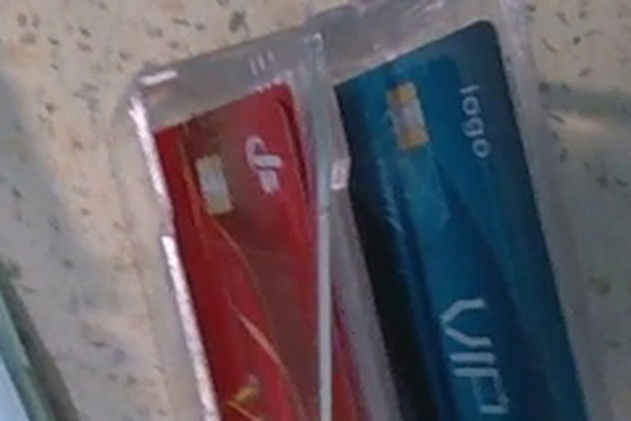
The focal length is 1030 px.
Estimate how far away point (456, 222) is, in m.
0.164
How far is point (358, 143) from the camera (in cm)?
17.1
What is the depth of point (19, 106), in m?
0.228
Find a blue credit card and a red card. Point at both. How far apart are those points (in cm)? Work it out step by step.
Blue credit card: at (445, 193), depth ≈ 16.4 cm
Red card: at (235, 167), depth ≈ 18.5 cm
Offset across the image ≈ 3.6 cm
Depth offset = 18.5 − 16.4 = 2.1 cm
Distance = √(offset across the image² + depth offset²) = √(3.6² + 2.1²) = 4.2 cm
